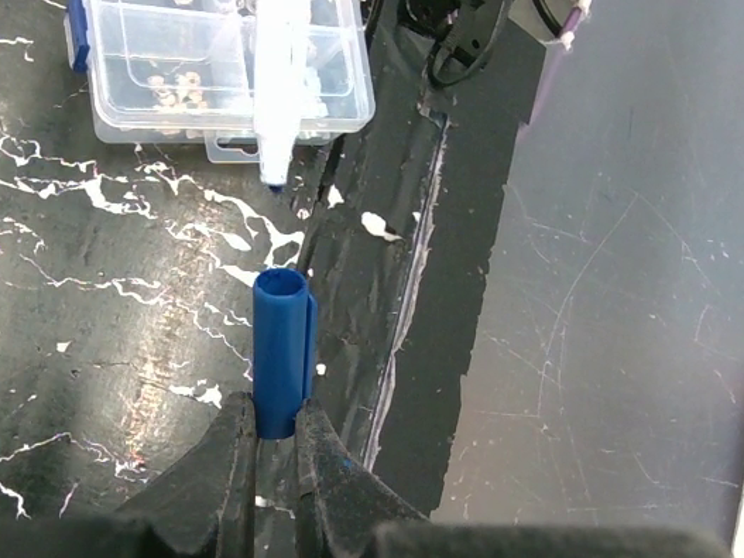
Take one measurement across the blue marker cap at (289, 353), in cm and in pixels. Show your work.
Real size ≈ 1.3 cm
Edge pixels: (253, 353), (314, 353)
Size in the image = 314 - 253 = 61 px
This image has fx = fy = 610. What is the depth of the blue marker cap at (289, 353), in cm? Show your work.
Distance = focal length × real size / size in the image = 610 × 1.3 / 61 = 13.0 cm
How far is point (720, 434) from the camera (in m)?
0.478
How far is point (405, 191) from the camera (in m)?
0.364
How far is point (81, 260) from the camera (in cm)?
27.9
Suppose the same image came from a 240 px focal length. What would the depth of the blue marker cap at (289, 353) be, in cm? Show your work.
Distance = focal length × real size / size in the image = 240 × 1.3 / 61 = 5.1 cm
